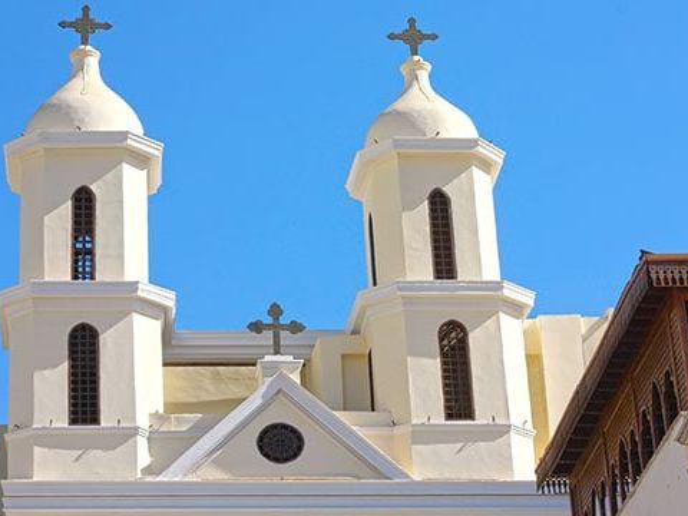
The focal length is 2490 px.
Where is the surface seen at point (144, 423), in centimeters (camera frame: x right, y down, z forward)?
(-338, 280, 4214)

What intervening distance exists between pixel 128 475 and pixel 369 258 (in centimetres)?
674

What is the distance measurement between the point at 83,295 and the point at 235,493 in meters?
4.32

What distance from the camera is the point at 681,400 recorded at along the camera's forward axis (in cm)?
2339

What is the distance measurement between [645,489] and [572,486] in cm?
492

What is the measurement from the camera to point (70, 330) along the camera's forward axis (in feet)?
139

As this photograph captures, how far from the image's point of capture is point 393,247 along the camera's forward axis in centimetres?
4394

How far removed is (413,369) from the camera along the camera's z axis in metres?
42.8

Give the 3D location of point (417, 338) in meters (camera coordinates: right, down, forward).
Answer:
(1.28, 1.40, 43.10)

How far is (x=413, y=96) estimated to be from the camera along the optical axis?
45381mm

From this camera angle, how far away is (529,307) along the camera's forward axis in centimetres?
4411

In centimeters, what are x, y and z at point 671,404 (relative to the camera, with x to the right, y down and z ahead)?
(316, 142, 2405)

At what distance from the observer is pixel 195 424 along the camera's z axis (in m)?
42.6

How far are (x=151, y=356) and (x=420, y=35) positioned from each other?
8301mm

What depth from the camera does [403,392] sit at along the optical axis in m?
42.8

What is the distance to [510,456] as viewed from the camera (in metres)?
42.5

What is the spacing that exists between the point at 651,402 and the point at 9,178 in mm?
21316

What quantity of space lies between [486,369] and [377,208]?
372cm
